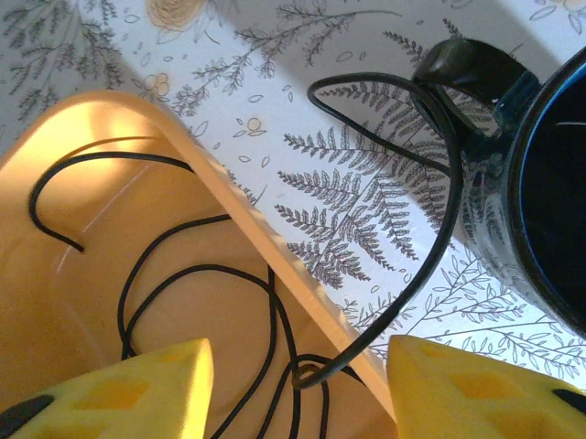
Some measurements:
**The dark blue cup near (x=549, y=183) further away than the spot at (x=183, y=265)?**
No

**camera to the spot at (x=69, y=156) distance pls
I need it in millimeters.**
About 165 mm from the camera.

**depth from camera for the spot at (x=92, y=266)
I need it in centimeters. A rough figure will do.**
Estimated at 21 cm.

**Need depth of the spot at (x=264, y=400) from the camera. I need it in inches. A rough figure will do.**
Roughly 7 in.

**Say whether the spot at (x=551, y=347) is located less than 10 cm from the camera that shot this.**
No

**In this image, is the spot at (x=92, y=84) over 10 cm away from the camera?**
Yes

